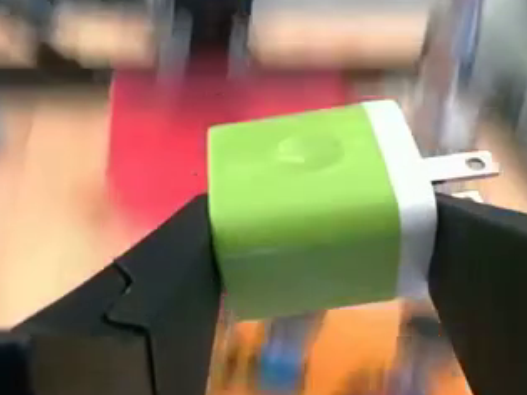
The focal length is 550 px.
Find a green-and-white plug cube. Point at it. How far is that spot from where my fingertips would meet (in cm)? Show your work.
Where the fingertips would meet: pixel (327, 218), depth ≈ 10.9 cm
Green-and-white plug cube: pixel (303, 211), depth ≈ 9.2 cm
Forward = object depth - fingertip depth = 9.2 - 10.9 = -1.7 cm
Right of the fingertips ≈ -0.6 cm
Down from the fingertips ≈ -0.4 cm
Total distance = √(forward² + right² + down²) = √((-1.7)² + (-0.6)² + (-0.4)²) = 1.8 cm
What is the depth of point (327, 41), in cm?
86.0
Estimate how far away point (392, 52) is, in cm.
85.3
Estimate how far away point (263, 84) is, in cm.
68.7
